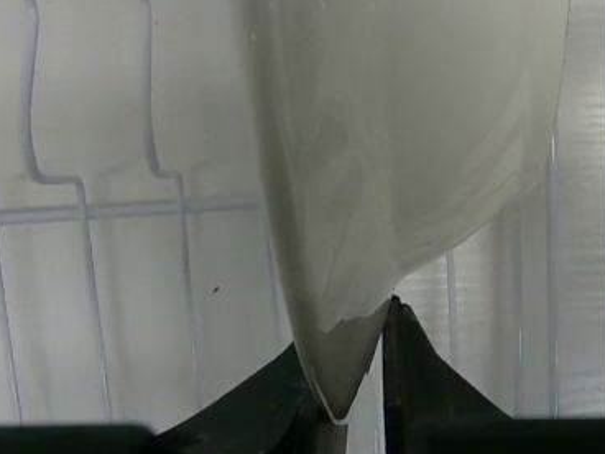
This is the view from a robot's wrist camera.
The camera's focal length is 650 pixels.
[INFO] the spot at pixel x=40, y=389 to the spot at pixel x=599, y=142 dist (cm): 23
[INFO] the spot at pixel x=183, y=160 z-depth (cm): 24
[INFO] Euclidean the spot at pixel x=104, y=280–the spot at pixel x=258, y=349 (cm): 6
[INFO] camera range to the spot at pixel x=104, y=280 (cm): 25
[INFO] the spot at pixel x=505, y=275 distance from viewpoint (cm): 23
[INFO] the spot at pixel x=258, y=349 camera range (cm): 25
